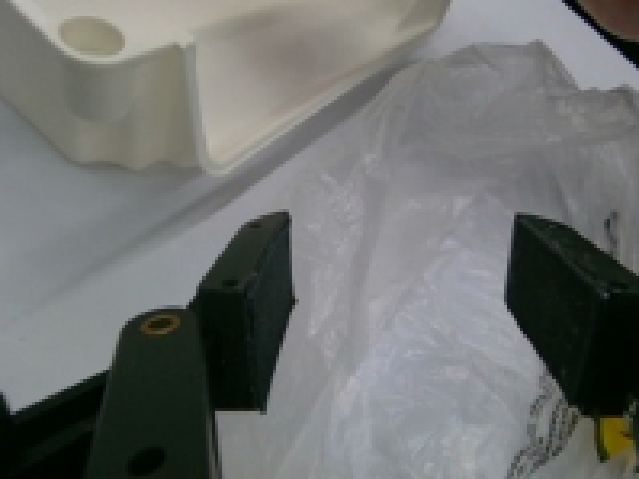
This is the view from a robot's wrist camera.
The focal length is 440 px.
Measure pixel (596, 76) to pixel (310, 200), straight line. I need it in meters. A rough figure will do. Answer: 0.36
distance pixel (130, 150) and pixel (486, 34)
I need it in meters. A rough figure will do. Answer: 0.32
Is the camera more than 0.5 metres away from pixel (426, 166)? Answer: no
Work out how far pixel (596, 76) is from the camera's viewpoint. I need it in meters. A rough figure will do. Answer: 0.41
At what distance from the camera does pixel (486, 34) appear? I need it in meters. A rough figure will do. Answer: 0.37
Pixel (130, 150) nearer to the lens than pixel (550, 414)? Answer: yes
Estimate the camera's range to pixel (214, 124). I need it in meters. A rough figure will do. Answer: 0.23
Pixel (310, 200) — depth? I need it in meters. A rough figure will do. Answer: 0.23
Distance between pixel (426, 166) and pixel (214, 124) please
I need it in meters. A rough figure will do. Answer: 0.13
